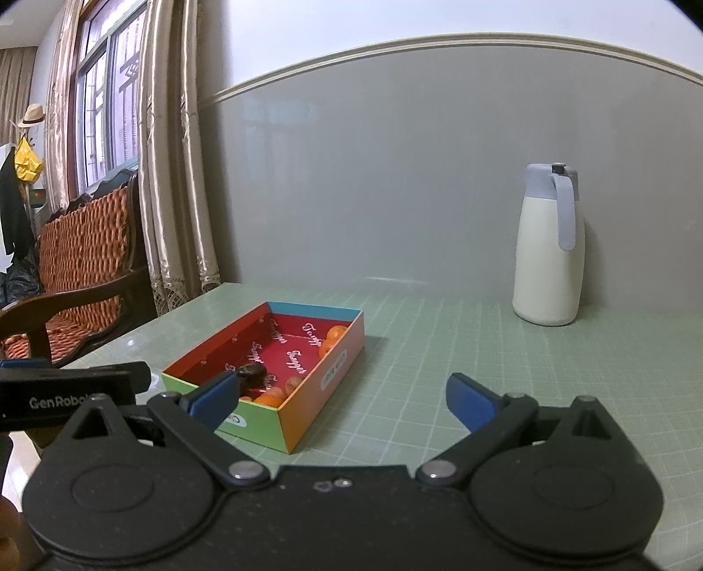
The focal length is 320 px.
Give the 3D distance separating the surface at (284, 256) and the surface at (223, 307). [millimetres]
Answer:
217 mm
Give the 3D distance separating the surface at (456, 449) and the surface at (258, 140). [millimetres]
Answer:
840 mm
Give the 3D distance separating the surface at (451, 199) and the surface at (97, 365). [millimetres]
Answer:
726 mm
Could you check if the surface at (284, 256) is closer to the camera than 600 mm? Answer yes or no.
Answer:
no
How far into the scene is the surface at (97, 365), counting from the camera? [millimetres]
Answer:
437 mm
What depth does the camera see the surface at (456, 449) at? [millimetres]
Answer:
63 mm
